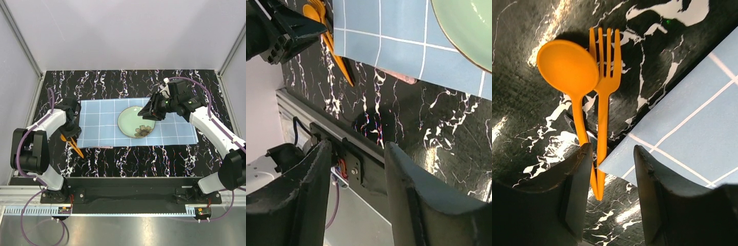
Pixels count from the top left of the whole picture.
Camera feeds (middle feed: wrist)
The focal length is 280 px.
whether pixel (x=327, y=75) is farther from the viewer than pixel (x=425, y=68)
Return a boolean.
True
How far is it from pixel (x=378, y=25) over to pixel (x=425, y=68)? Answer in millimeters. Just the number.
100
How much deeper does pixel (x=330, y=137) sit in the image than pixel (x=378, y=25)? Answer in millimeters. Just the number.
222
Pixel (x=424, y=91): how much farther than pixel (x=449, y=24)? Answer in millimeters. Just the number.
90
What is the depth value of pixel (x=256, y=156)? Answer in millimeters. Just the number.
877
how far apart pixel (x=256, y=156) and pixel (x=424, y=91)
Answer in millimeters. Just the number.
674
